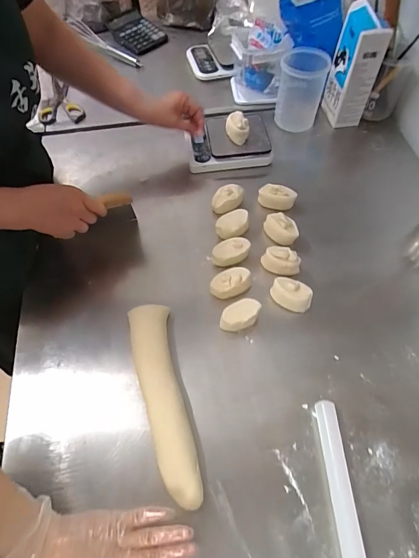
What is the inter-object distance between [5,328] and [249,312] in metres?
0.447

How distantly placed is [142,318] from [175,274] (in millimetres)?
213

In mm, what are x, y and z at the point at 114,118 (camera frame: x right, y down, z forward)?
(-216, -364, 823)

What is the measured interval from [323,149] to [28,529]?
854 mm

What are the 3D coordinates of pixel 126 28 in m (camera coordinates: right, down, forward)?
(-0.238, -0.718, 1.038)

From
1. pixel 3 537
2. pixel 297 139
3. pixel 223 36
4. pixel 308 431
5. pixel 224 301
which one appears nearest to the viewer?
pixel 3 537

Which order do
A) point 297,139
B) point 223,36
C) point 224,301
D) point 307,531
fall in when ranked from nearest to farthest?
1. point 307,531
2. point 224,301
3. point 297,139
4. point 223,36

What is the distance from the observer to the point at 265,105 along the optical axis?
861mm

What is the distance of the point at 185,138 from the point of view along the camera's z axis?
732mm

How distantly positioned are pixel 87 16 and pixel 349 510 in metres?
1.320

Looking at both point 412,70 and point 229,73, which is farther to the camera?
point 229,73

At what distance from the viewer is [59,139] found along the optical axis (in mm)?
830

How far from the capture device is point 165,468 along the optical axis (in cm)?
46.0

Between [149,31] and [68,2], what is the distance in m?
0.273

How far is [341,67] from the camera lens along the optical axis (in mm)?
740

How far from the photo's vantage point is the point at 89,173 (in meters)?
0.759

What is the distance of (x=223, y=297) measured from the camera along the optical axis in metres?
0.594

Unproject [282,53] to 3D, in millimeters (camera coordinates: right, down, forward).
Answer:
(155, -476, 766)

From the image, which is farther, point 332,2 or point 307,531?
point 332,2

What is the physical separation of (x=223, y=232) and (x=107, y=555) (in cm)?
47.8

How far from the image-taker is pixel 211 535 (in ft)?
1.437

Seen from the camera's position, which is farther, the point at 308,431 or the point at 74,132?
the point at 74,132

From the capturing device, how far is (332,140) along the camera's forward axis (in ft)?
2.754
